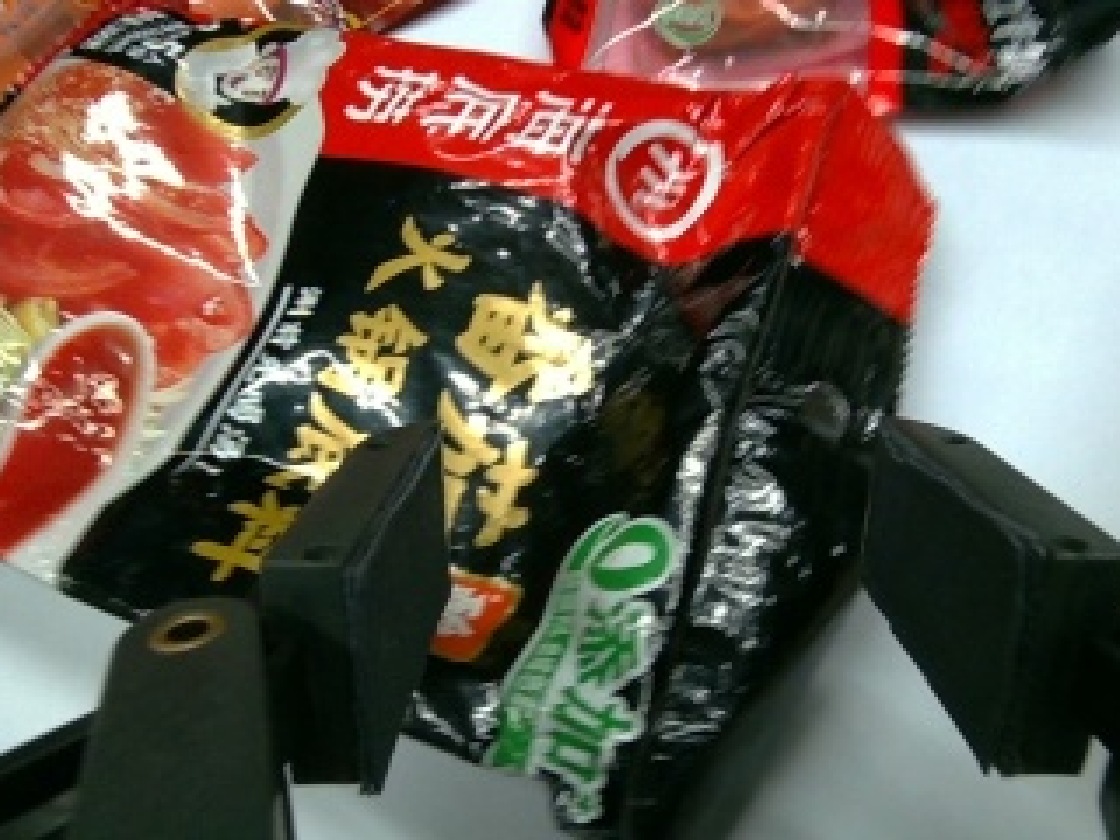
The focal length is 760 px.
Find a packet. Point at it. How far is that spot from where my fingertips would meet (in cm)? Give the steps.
Where the fingertips would meet: at (653, 464), depth ≈ 11.2 cm
Packet: at (936, 54), depth ≈ 19.5 cm
Ahead = object depth - fingertip depth = 19.5 - 11.2 = 8.3 cm
Right of the fingertips ≈ 7.9 cm
Down from the fingertips ≈ -10.1 cm
Straight-line distance = √(ahead² + right² + down²) = √(8.3² + 7.9² + (-10.1)²) = 15.3 cm
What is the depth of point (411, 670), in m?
0.081
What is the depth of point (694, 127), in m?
0.154
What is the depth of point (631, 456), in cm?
12.4
